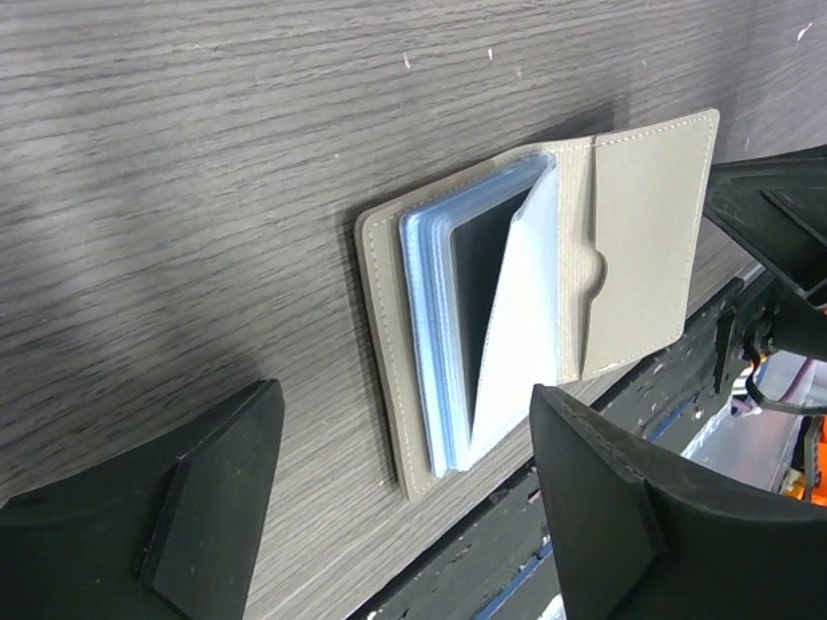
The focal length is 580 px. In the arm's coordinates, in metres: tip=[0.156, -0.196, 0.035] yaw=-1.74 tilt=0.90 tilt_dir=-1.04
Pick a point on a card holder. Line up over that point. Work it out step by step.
Card holder: at (628, 177)
Going straight down, the gripper lands at: (340, 364)
Offset right in the picture ≈ 0.117 m
Offset up in the picture ≈ 0.046 m
Picture right, in the arm's axes = (cos(yaw), sin(yaw)) = (cos(-1.74), sin(-1.74)) = (-0.168, -0.986)
Picture up, in the arm's axes = (-sin(yaw), cos(yaw)) = (0.986, -0.168)
Move = offset right * picture right + offset up * picture up = 0.117 * (-0.168, -0.986) + 0.046 * (0.986, -0.168) = (0.026, -0.123) m
New position = tip + move = (0.156, -0.196) + (0.026, -0.123) = (0.182, -0.319) m
Distance to move = sqrt(0.026^2 + (-0.123)^2) = 0.126 m
Already lined up (within 0.02 m)? 0.126 >= 0.02, so no
